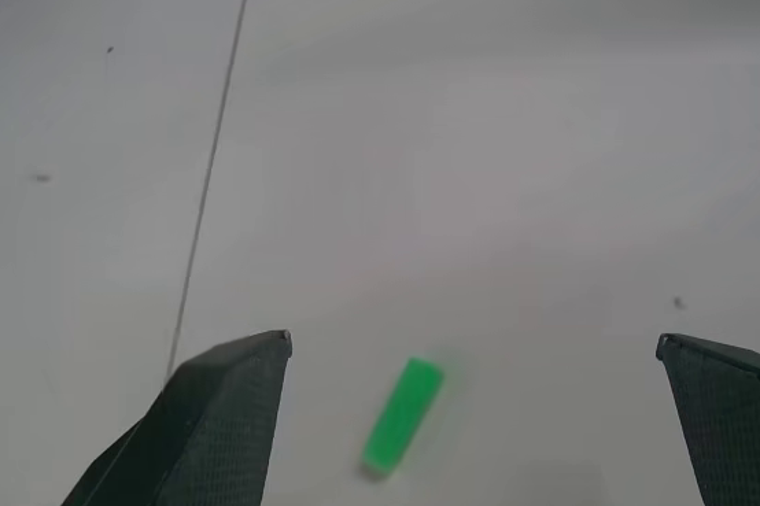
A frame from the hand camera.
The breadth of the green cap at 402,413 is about 12 millimetres.
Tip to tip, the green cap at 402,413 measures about 34 millimetres.
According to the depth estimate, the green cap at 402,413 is 150 millimetres from the camera.
